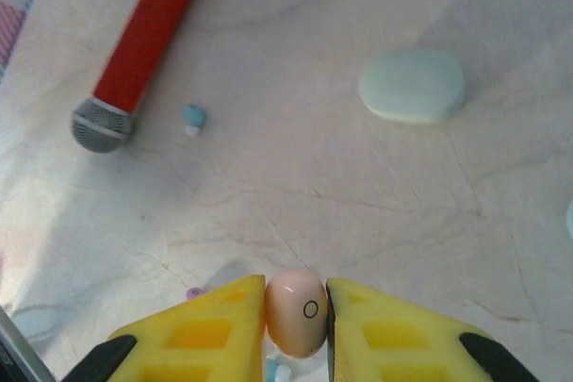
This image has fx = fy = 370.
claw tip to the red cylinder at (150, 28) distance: 12.2 inches
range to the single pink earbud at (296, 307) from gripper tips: 0.4 inches
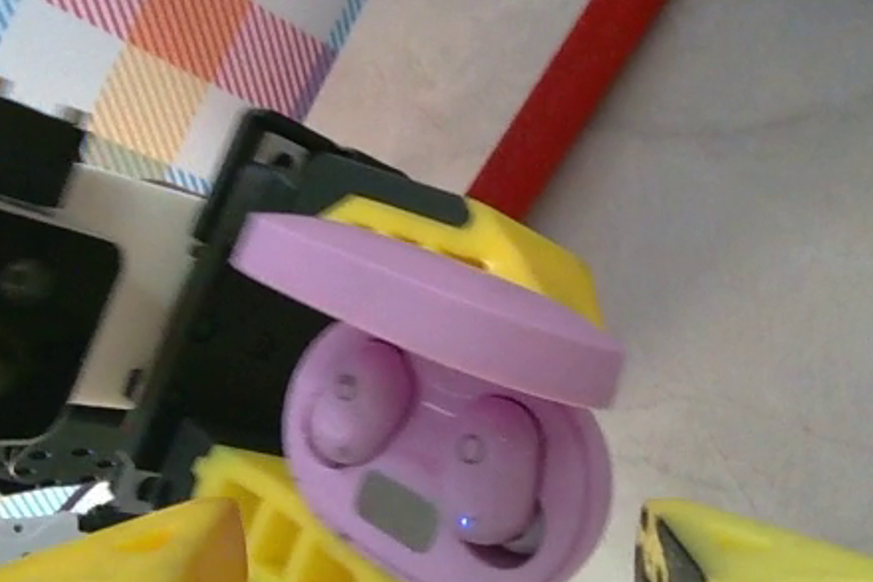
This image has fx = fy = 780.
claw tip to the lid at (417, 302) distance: 1.1 inches
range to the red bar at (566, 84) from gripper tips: 15.8 inches
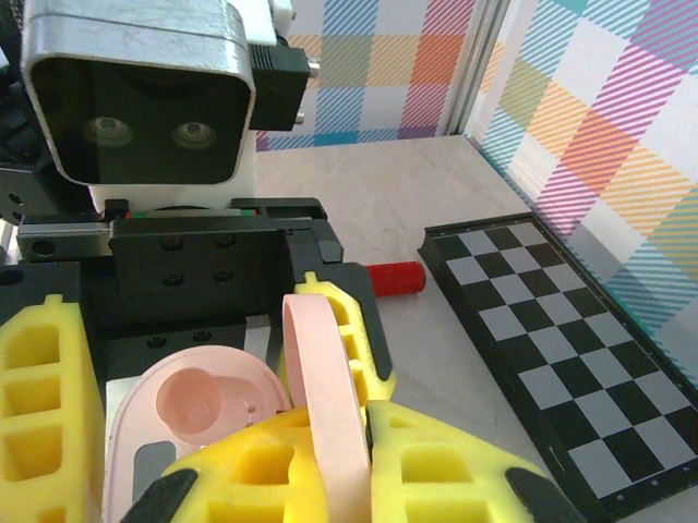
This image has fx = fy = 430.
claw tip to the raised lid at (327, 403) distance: 1.1 inches
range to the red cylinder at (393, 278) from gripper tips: 16.6 inches
